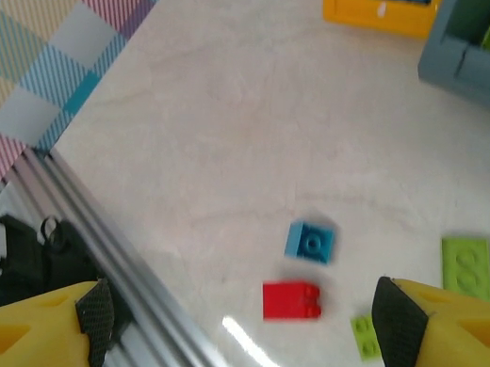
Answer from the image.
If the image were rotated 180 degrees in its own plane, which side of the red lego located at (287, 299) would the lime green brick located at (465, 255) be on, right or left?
left

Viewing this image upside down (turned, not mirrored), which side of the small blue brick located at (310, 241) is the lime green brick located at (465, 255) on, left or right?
left

